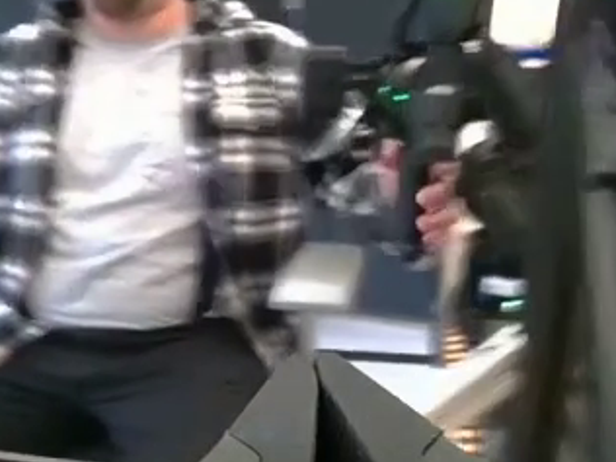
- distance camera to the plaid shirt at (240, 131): 64 centimeters
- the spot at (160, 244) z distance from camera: 65 centimeters
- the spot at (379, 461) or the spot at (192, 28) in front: The spot at (379, 461)
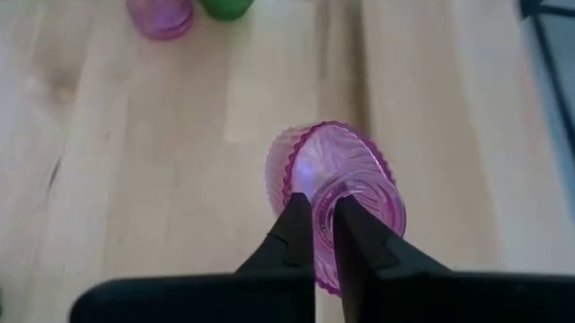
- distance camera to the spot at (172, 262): 27 centimeters
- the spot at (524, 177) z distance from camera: 30 centimeters
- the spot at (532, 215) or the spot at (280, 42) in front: The spot at (532, 215)
